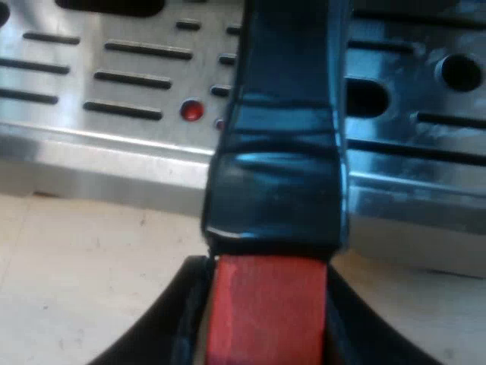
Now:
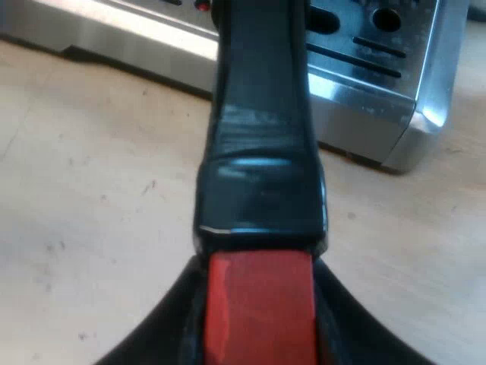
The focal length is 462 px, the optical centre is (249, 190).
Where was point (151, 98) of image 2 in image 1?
[152, 225]
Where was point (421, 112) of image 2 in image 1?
out of view
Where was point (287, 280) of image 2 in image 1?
moved
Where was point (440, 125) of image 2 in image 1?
out of view
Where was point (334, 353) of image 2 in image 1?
on the gripper
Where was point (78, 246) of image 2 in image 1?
out of view
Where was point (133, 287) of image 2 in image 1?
out of view
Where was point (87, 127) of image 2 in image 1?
[79, 284]
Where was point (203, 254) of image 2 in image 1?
on the gripper
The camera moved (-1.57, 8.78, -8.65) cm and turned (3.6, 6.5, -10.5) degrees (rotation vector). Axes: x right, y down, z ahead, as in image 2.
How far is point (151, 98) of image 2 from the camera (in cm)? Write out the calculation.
Match in image 1: (152, 225)
Lens distortion: small
Corrected for the turn = (152, 225) rotated by (-3.6, -6.5, 10.5) degrees = (88, 232)
Disparity in y = 232 − 98 = 134 px
Pixels from centre = 232 − 190 = 42 px
Depth = (focal length × move down − pixels from centre × move ahead) ÷ disparity = (462 × 8.78 − 42 × (-8.65)) ÷ 134 = (4056.36 − (-363.3)) ÷ 134 = 4419.66 ÷ 134 = 33.0 cm
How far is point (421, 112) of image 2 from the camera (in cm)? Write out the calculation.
Match in image 1: out of view, so can't triangulate
Estimated depth ≈ 27.6 cm
